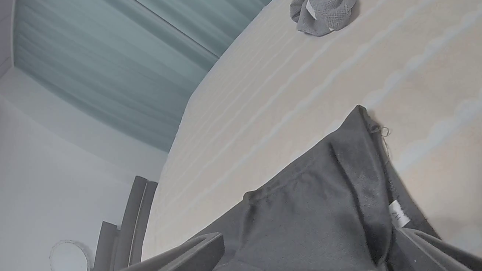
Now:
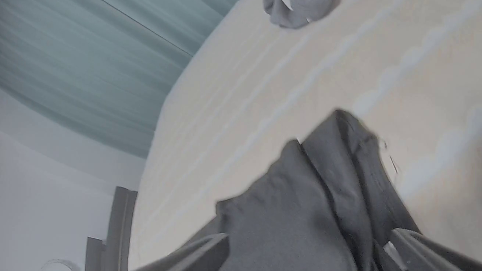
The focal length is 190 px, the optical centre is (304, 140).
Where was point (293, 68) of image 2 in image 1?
[316, 70]
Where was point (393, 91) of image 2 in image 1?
[397, 90]
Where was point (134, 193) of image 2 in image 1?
[153, 183]
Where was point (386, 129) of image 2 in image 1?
[389, 120]
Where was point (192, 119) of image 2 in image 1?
[219, 113]
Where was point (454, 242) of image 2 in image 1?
[439, 210]
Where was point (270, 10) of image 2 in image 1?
[296, 18]
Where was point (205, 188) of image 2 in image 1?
[230, 172]
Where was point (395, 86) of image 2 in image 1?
[398, 86]
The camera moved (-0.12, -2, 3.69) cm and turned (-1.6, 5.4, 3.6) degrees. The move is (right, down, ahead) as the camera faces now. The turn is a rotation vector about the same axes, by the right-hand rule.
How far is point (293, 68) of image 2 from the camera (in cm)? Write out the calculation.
Same point in image 1: (316, 70)
Lens distortion: small
Corrected for the turn = (316, 70) rotated by (1.6, -5.4, -3.6) degrees = (293, 64)
Disparity in y = 64 - 68 = -4 px, too small to triangulate
Depth by eye ≈ 25.1 cm
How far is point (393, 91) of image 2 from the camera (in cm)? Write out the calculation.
Same point in image 1: (397, 90)
Lens distortion: too large to triangulate
Depth by eye ≈ 14.9 cm
